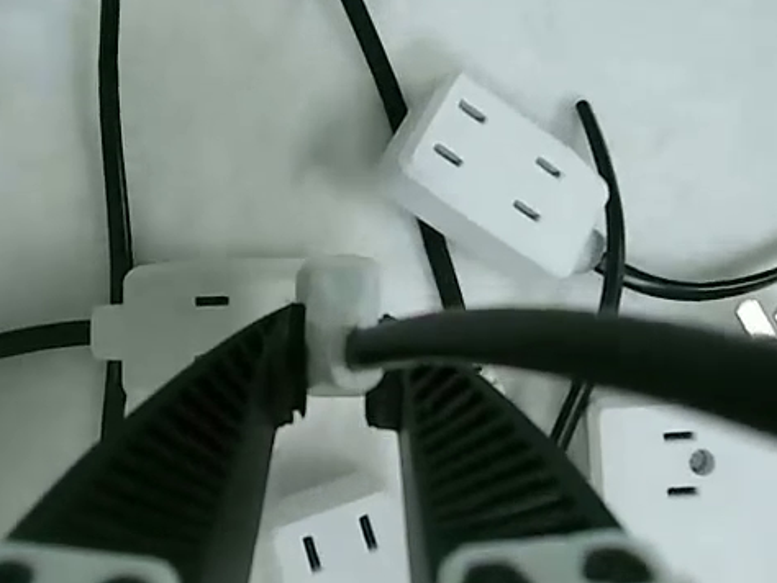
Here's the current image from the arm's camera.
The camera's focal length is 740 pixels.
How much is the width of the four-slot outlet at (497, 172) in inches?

1.3 in.

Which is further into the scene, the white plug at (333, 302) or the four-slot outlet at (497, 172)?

The four-slot outlet.

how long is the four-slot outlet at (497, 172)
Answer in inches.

2.4 in.

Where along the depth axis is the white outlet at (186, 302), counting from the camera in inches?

6.7 in.

